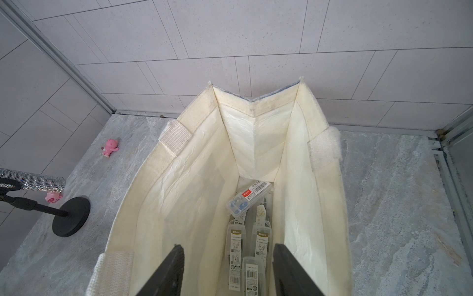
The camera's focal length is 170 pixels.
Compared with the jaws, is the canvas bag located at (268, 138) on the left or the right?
Right.
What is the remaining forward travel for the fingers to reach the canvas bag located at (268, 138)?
Around 21.1 cm.
